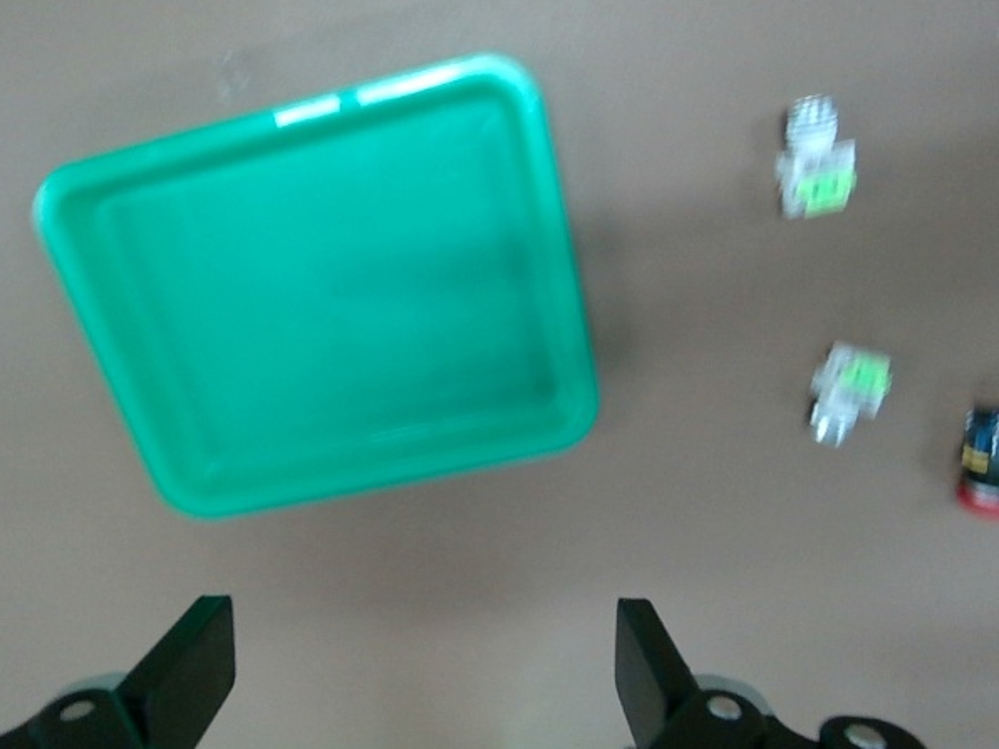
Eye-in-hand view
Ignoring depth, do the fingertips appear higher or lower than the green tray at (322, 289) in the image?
lower
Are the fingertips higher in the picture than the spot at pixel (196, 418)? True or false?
false
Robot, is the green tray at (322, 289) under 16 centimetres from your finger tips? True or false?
false
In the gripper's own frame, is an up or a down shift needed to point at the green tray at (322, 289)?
up
